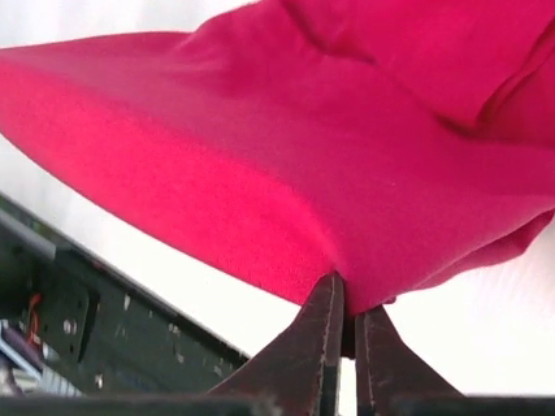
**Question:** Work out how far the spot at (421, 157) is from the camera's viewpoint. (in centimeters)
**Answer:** ~24.7 centimeters

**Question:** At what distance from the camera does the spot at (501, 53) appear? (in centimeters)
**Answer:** ~25.5 centimeters

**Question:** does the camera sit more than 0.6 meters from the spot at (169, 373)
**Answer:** nope

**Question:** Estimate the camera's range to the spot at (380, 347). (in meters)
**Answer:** ~0.100 meters

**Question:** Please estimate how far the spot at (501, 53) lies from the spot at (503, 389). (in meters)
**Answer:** ~0.164 meters

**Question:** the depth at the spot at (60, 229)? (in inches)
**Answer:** ~20.3 inches

